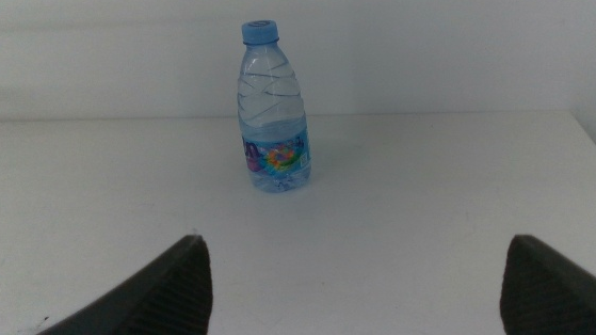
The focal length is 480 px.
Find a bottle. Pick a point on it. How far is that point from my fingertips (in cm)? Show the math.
Where the fingertips would meet: at (354, 275), depth ≈ 11.9 cm
Bottle: at (273, 125), depth ≈ 45.2 cm
Ahead = object depth - fingertip depth = 45.2 - 11.9 = 33.3 cm
Right of the fingertips ≈ -5.5 cm
Down from the fingertips ≈ -5.1 cm
Total distance = √(ahead² + right² + down²) = √(33.3² + (-5.5)² + (-5.1)²) = 34.1 cm
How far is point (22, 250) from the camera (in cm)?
42.8
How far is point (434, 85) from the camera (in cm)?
62.7
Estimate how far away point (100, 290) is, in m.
0.373
